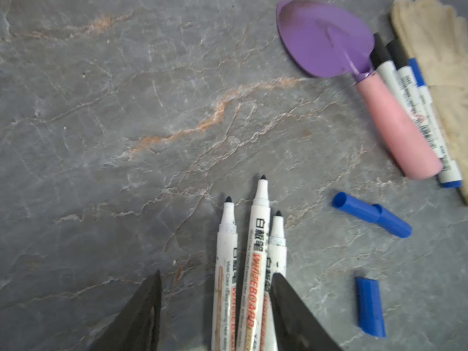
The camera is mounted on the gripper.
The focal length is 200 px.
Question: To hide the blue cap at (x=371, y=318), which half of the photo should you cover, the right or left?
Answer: right

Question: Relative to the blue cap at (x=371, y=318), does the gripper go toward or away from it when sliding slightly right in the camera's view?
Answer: toward

